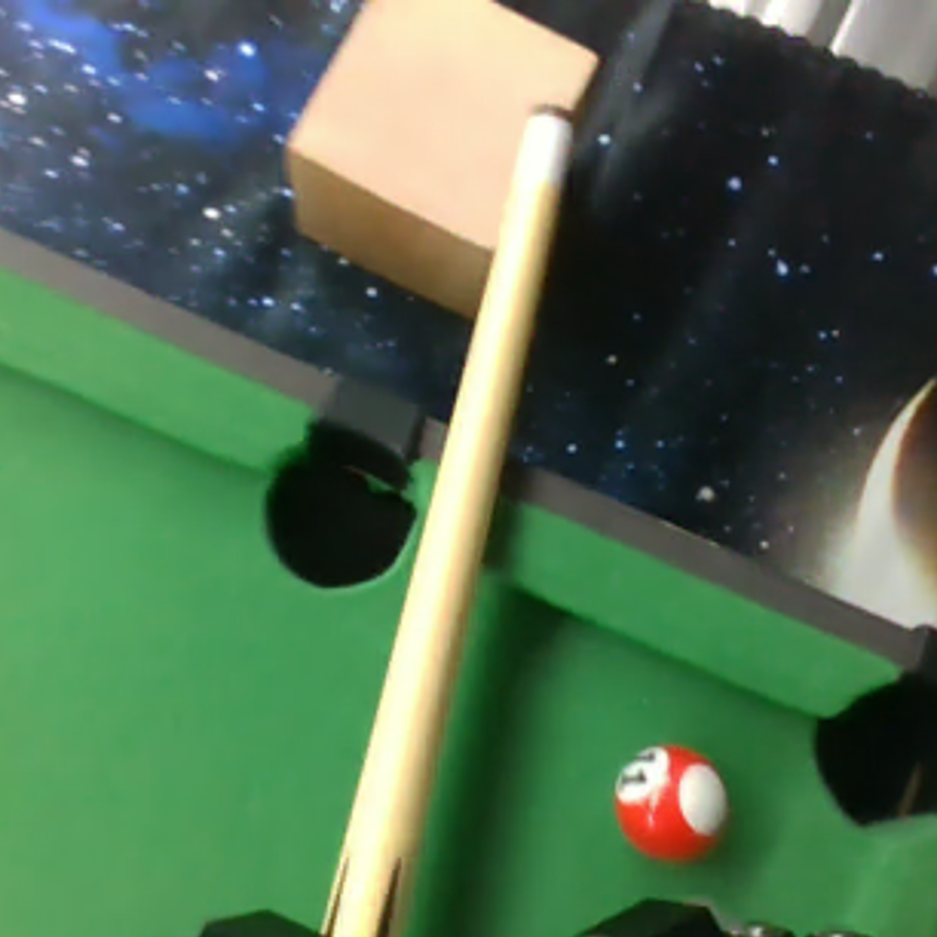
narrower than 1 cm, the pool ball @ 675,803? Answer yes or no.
no
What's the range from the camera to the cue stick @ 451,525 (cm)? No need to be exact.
The cue stick @ 451,525 sits about 30 cm away.
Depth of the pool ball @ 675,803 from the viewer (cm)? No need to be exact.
That's 30 cm.
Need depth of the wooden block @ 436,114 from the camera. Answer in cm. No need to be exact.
That's 34 cm.
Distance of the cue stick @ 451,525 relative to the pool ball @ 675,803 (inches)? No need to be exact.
Estimated: 3 in.
